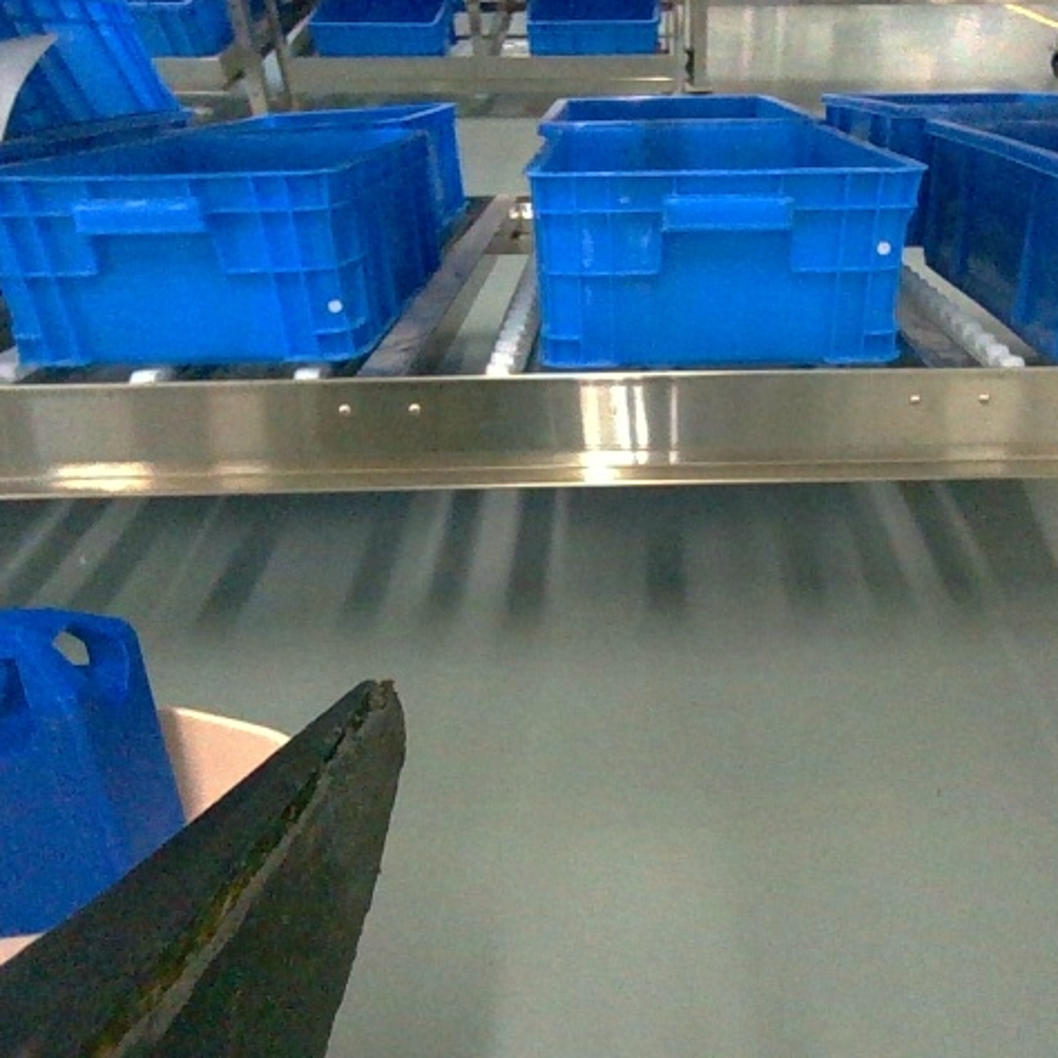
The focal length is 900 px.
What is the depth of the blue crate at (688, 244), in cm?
74.5
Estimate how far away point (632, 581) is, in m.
1.16
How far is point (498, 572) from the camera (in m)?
1.17
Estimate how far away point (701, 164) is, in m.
1.10
